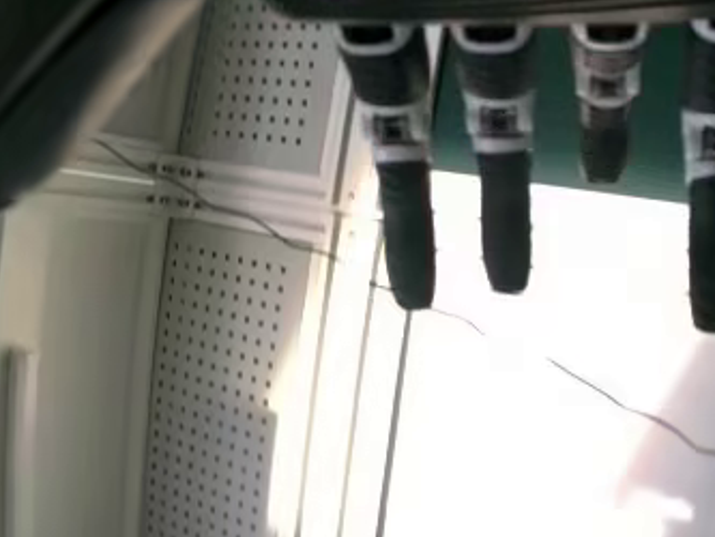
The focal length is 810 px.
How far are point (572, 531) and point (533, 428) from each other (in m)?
0.111

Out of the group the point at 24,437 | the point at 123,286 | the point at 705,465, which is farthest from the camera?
the point at 123,286

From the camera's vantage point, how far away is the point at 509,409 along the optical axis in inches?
31.48

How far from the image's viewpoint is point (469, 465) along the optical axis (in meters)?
0.824

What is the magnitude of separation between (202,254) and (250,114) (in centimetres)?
18.6

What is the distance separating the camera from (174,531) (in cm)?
105.6

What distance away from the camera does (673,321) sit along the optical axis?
2.327 feet

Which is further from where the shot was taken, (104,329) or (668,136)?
(104,329)

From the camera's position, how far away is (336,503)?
0.905 metres

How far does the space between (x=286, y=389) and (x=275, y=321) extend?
8.2 cm

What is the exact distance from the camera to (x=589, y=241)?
0.758 metres

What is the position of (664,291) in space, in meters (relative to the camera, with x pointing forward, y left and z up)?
(0.715, -0.284, -0.023)

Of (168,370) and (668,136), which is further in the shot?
(168,370)

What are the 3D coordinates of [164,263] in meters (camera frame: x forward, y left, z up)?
(1.079, 0.259, 0.006)

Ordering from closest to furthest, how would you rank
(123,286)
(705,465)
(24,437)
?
(705,465)
(24,437)
(123,286)

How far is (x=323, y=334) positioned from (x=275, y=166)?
0.694ft

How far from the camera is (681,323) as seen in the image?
2.314ft

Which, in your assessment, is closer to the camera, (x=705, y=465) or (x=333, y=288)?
(x=705, y=465)

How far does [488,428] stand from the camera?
813 millimetres

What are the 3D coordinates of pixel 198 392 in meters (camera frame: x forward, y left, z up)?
(1.035, 0.206, -0.157)

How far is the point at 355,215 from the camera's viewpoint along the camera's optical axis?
907 millimetres

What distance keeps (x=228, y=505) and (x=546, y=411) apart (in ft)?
1.455

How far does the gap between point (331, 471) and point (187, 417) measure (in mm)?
236
